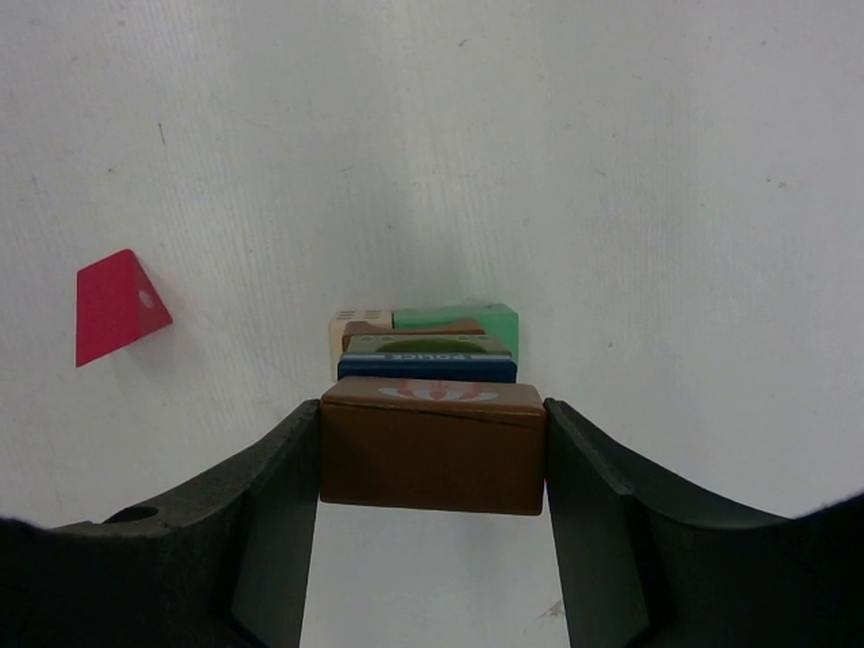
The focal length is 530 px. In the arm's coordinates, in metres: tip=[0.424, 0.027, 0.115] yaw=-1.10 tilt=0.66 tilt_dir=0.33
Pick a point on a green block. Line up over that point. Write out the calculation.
Green block: at (500, 320)
Where the gripper would land: (437, 396)
Offset right in the image ≈ 0.040 m
Offset up in the image ≈ 0.001 m
Image right, in the arm's axes = (cos(yaw), sin(yaw)) = (cos(-1.10), sin(-1.10)) = (0.454, -0.891)
Image up, in the arm's axes = (-sin(yaw), cos(yaw)) = (0.891, 0.454)
Move = offset right * image right + offset up * image up = 0.040 * (0.454, -0.891) + 0.001 * (0.891, 0.454) = (0.019, -0.035) m
Target = tip + move = (0.424, 0.027) + (0.019, -0.035) = (0.443, -0.008) m
Distance to move = sqrt(0.019^2 + (-0.035)^2) = 0.040 m
Lined up to begin with (within 0.02 m)? 0.040 >= 0.02, so no
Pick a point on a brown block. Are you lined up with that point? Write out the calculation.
Brown block: at (409, 444)
Where the gripper would land: (437, 396)
Offset right in the image ≈ -0.009 m
Offset up in the image ≈ -0.006 m
Image right, in the arm's axes = (cos(yaw), sin(yaw)) = (cos(-1.10), sin(-1.10)) = (0.454, -0.891)
Image up, in the arm's axes = (-sin(yaw), cos(yaw)) = (0.891, 0.454)
Move = offset right * image right + offset up * image up = -0.009 * (0.454, -0.891) + (-0.006) * (0.891, 0.454) = (-0.009, 0.005) m
Target = tip + move = (0.424, 0.027) + (-0.009, 0.005) = (0.415, 0.032) m
Distance to move = sqrt((-0.009)^2 + 0.005^2) = 0.010 m
Lined up (within 0.02 m)? 0.010 < 0.02, so yes
